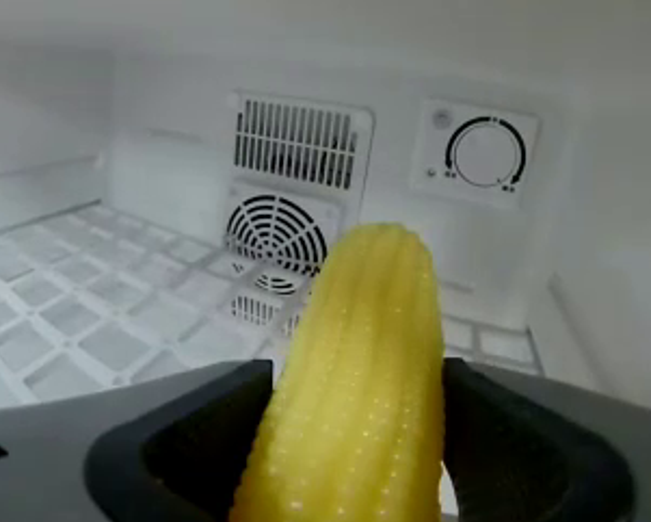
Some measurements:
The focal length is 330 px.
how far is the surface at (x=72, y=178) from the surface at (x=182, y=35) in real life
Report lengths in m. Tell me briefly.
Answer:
Roughly 0.149 m.
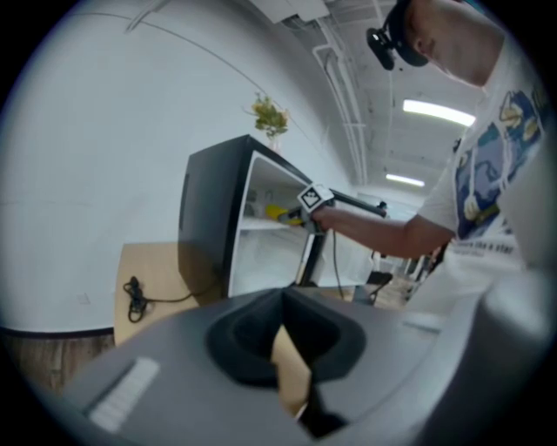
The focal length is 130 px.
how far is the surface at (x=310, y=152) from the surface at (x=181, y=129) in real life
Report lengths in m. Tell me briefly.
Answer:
Roughly 1.721 m.
